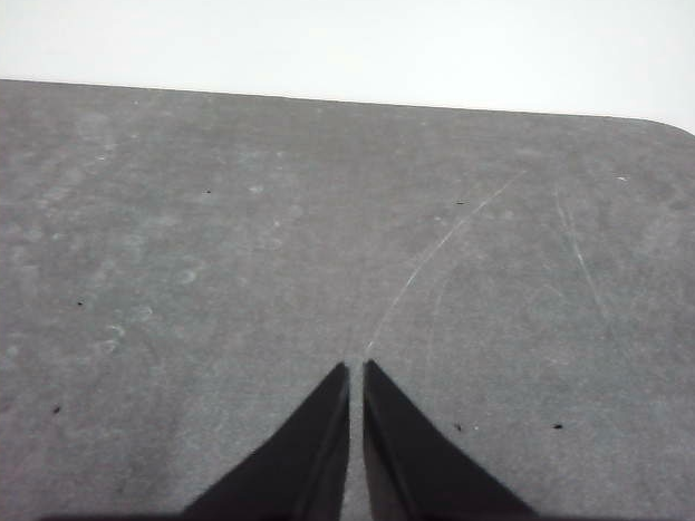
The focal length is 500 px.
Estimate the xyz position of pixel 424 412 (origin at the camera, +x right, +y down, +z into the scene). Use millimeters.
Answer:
(40, 79, 261)

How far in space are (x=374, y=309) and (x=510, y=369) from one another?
0.090 m

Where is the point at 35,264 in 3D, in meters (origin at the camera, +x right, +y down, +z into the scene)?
(-0.207, 0.003, 0.338)

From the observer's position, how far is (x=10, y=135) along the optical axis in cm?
51.1

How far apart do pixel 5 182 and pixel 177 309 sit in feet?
0.784

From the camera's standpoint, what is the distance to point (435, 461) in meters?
0.078

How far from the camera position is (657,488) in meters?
0.235

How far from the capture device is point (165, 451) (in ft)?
0.762

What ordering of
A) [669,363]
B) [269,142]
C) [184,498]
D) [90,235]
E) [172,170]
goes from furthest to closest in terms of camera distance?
[269,142] → [172,170] → [90,235] → [669,363] → [184,498]

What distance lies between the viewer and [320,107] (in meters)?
0.658

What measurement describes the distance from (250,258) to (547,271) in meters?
0.221

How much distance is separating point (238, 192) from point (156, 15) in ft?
1.055

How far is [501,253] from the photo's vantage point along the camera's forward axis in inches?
15.54

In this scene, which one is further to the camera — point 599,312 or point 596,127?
point 596,127

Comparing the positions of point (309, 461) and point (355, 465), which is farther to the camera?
point (355, 465)

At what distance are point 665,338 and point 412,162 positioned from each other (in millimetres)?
293

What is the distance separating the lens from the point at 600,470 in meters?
0.240

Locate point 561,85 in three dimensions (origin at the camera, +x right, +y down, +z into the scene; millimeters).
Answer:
(283, -231, 663)

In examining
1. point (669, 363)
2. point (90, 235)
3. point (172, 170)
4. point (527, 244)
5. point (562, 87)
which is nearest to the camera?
point (669, 363)

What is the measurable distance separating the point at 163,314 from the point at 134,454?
0.321 feet

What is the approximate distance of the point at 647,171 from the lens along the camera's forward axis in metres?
0.559

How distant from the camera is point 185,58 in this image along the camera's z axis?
2.117ft

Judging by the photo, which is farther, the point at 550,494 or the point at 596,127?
the point at 596,127
